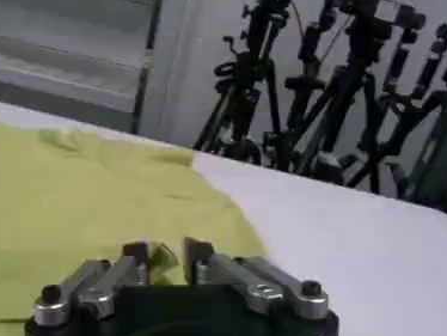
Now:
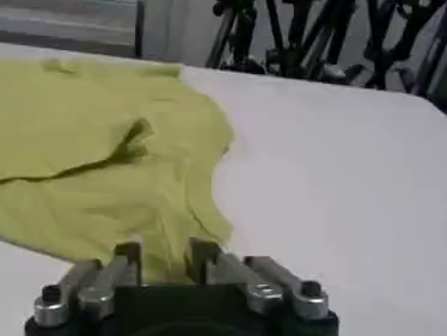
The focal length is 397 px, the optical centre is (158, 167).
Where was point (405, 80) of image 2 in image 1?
[396, 175]
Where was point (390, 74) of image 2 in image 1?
[382, 168]
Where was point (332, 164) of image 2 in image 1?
[386, 311]
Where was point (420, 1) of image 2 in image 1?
[411, 101]
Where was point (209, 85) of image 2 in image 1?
[224, 178]
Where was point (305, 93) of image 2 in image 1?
[329, 201]
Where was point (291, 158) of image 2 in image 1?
[336, 298]
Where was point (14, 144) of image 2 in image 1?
out of view
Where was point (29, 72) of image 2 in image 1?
[22, 144]
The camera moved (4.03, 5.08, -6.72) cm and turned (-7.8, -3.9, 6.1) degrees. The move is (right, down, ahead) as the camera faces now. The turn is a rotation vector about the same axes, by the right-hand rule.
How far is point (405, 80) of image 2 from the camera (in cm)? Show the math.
In image 1: (396, 175)
Lens distortion: small
With the camera's turn undone = (396, 175) rotated by (7.8, 3.9, -6.1) degrees = (434, 92)
Disparity in x = 434 − 405 = 29 px
Pixels from centre = 434 − 158 = 276 px
Depth = (focal length × move right − pixels from centre × move ahead) ÷ disparity = (397 × 4.03 − 276 × (-6.72)) ÷ 29 = (1599.91 − (-1854.72)) ÷ 29 = 3454.63 ÷ 29 = 119.1 cm
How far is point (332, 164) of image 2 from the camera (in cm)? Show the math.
In image 1: (386, 311)
Lens distortion: small
With the camera's turn undone = (386, 311) rotated by (7.8, 3.9, -6.1) degrees = (426, 231)
Disparity in x = 426 − 332 = 94 px
Pixels from centre = 426 − 158 = 268 px
Depth = (focal length × move right − pixels from centre × move ahead) ÷ disparity = (397 × 4.03 − 268 × (-6.72)) ÷ 94 = (1599.91 − (-1800.96)) ÷ 94 = 3400.87 ÷ 94 = 36.2 cm
